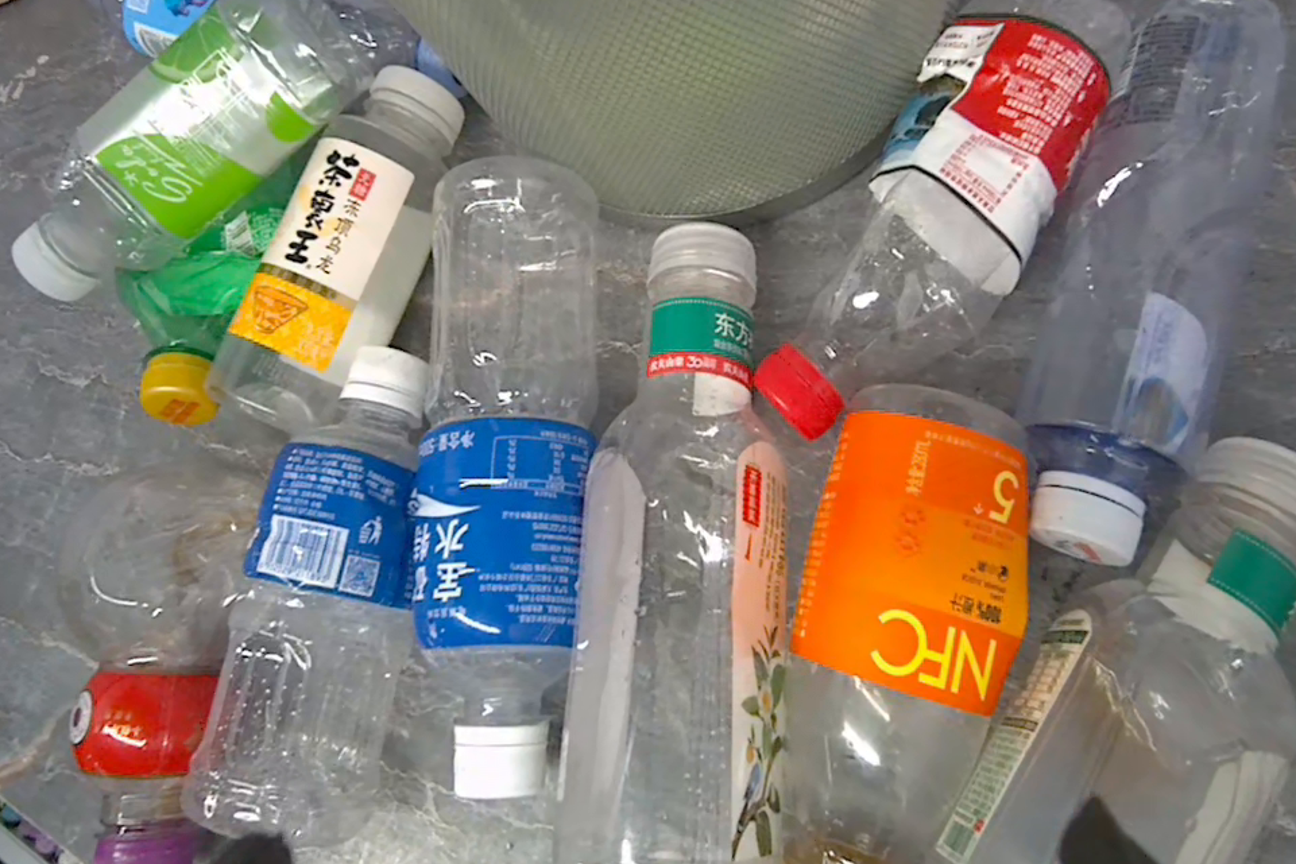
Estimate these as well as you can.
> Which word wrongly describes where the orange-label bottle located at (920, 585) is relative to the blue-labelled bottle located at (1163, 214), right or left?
right
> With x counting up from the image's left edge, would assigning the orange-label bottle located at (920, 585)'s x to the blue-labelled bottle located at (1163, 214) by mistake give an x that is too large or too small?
too small
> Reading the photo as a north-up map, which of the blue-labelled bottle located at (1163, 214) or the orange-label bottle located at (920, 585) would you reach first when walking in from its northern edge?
the blue-labelled bottle
